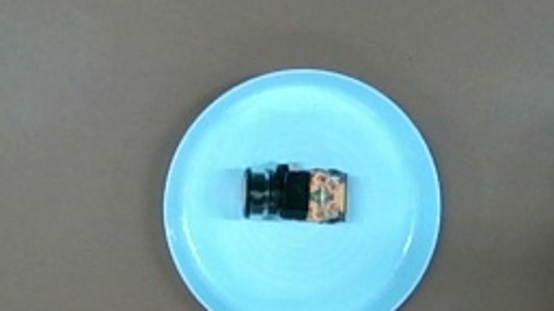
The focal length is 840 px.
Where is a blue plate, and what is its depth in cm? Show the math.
Pixel: (292, 284)
Edges: (164, 207), (440, 207)
Size in pixels = 440 − 164 = 276 px
Real size ≈ 18.7 cm
Distance from the camera = focal length × real size ÷ size in pixels = 840 × 18.7 ÷ 276 = 56.9 cm
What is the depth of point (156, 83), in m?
0.574
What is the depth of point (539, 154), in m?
0.581
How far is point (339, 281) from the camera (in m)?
0.577
